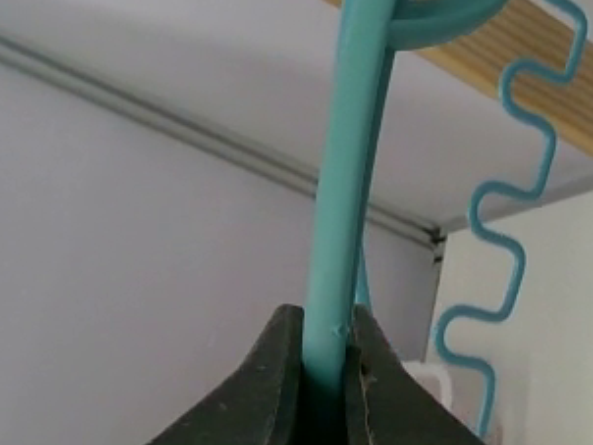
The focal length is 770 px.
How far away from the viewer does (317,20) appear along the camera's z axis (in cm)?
69.7

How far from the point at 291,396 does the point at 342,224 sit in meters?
0.026

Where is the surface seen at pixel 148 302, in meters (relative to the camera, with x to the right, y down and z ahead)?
(-0.169, 0.093, 0.901)

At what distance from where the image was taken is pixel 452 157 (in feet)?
2.882

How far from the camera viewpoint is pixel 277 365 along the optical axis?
0.358ft

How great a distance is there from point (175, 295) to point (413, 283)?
0.346 meters

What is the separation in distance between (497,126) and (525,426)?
1.014 ft

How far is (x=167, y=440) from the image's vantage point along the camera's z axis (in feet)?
0.280

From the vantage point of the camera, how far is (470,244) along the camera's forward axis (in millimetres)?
969

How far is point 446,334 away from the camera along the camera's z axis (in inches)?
37.14

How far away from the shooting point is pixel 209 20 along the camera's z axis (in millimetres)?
740

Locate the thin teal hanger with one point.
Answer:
(362,169)

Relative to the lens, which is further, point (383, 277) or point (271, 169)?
point (383, 277)

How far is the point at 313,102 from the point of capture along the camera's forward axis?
2.738 ft

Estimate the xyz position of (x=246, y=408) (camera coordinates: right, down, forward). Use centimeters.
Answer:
(-0.6, 2.3, 9.4)

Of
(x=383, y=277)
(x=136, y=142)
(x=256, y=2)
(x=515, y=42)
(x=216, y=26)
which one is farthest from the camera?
(x=383, y=277)

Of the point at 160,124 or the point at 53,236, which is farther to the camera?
the point at 160,124

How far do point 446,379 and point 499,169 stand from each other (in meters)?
0.267
